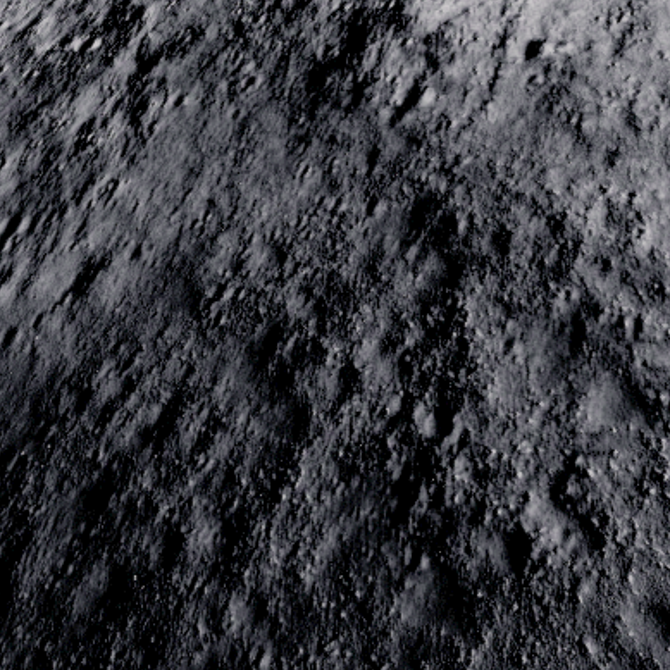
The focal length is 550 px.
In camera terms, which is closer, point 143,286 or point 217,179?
point 143,286

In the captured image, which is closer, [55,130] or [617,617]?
[617,617]

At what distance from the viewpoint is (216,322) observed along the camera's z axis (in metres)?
12.0

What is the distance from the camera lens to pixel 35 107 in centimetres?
1849

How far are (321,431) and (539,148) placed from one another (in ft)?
25.1

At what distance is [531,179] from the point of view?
11.2 metres

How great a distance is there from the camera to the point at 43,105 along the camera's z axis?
1840cm

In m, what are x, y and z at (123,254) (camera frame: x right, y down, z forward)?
(-5.01, -1.95, 14.01)

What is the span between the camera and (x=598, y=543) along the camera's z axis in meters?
7.45

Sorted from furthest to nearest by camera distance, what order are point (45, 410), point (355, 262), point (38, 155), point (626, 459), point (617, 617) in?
point (38, 155), point (45, 410), point (355, 262), point (626, 459), point (617, 617)

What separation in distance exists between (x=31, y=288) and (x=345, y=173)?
819 centimetres

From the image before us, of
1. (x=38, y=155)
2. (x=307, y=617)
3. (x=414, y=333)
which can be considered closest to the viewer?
(x=307, y=617)

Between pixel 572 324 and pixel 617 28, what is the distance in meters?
9.02

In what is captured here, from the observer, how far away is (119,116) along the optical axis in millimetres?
17044

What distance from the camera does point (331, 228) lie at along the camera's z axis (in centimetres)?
1228

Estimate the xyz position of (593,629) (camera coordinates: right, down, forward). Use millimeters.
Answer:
(3451, 3924, 6965)

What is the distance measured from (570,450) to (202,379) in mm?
7086

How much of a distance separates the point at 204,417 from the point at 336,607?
4.39m

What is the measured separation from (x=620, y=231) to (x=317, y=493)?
734 centimetres

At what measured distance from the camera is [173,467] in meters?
10.7

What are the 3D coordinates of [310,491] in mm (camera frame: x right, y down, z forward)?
(-358, 2654, 9428)

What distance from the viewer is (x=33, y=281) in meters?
14.6
